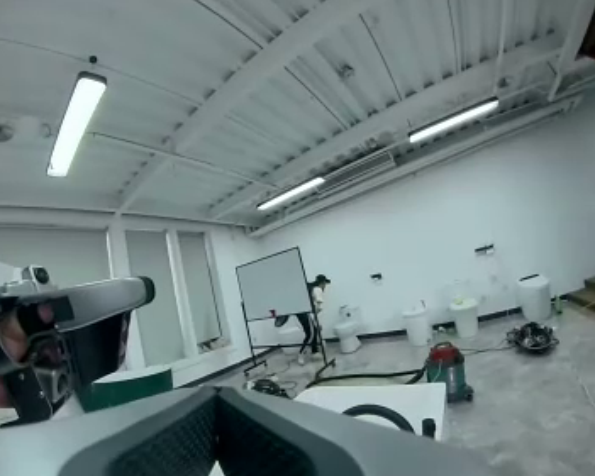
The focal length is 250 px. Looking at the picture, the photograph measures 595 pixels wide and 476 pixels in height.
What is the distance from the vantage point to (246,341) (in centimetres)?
453.8

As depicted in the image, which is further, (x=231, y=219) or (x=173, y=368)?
(x=231, y=219)

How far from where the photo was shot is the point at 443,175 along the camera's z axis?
13.690 ft

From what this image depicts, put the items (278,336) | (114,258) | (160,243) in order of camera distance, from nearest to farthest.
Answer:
1. (114,258)
2. (160,243)
3. (278,336)

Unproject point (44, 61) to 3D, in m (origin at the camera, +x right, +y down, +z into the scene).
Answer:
(-1.565, -1.285, 0.990)

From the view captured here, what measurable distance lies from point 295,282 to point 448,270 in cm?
251.8

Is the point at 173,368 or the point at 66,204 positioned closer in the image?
the point at 66,204

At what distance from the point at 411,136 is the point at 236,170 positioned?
2318mm

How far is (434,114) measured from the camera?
3.45 meters

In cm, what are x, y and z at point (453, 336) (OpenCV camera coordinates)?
(231.3, 133.6, 347.1)

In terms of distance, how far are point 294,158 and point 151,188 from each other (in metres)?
2.10

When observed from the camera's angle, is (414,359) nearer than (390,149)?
Yes

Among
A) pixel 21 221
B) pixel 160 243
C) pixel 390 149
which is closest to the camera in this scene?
pixel 21 221

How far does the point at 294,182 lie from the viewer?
4364 mm

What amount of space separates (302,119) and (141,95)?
1752mm

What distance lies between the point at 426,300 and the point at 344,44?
149.60 inches

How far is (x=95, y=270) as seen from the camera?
2.73 meters

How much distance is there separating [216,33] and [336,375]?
3.70m

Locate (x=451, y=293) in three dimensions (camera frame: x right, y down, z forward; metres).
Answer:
(2.345, 0.779, 3.723)

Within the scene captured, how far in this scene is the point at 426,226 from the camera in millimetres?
4271

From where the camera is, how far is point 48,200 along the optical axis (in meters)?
2.17

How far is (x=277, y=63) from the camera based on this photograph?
1.74 meters

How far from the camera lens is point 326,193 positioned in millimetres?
4607
